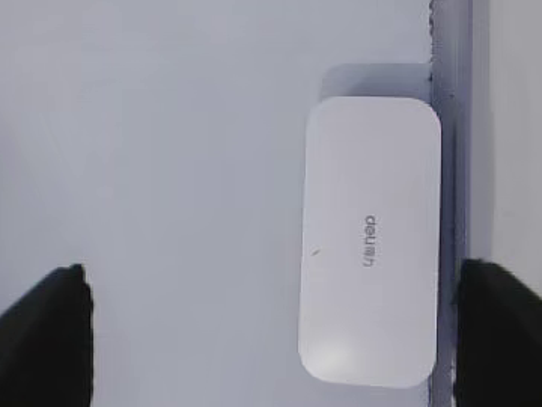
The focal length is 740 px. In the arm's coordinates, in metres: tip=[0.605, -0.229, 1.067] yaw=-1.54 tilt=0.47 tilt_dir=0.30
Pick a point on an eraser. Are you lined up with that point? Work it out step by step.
Eraser: pixel (372, 243)
Where the gripper would land: (324, 221)
Gap right in the picture ≈ 0.022 m
Gap up in the picture ≈ -0.009 m
Picture right, in the arm's axes = (cos(yaw), sin(yaw)) = (cos(-1.54), sin(-1.54)) = (0.031, -1.000)
Picture up, in the arm's axes = (-sin(yaw), cos(yaw)) = (1.000, 0.031)
Move = gap right × picture right + gap up × picture up = 0.022 × (0.031, -1.000) + (-0.009) × (1.000, 0.031) = (-0.008, -0.022) m
Target = tip + move = (0.605, -0.229) + (-0.008, -0.022) = (0.597, -0.251) m
Distance to move = √((-0.008)² + (-0.022)²) = 0.023 m
Lined up (within 0.02 m)? 0.023 ≥ 0.02, so no
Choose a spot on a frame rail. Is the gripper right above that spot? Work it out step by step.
Frame rail: pixel (450, 48)
Where the gripper would land: (324, 221)
Gap right in the picture ≈ 0.061 m
Gap up in the picture ≈ 0.083 m
Picture right, in the arm's axes = (cos(yaw), sin(yaw)) = (cos(-1.54), sin(-1.54)) = (0.031, -1.000)
Picture up, in the arm's axes = (-sin(yaw), cos(yaw)) = (1.000, 0.031)
Move = gap right × picture right + gap up × picture up = 0.061 × (0.031, -1.000) + 0.083 × (1.000, 0.031) = (0.085, -0.058) m
Target = tip + move = (0.605, -0.229) + (0.085, -0.058) = (0.690, -0.287) m
Distance to move = √(0.085² + (-0.058)²) = 0.103 m
Lined up (within 0.02 m)? 0.103 ≥ 0.02, so no
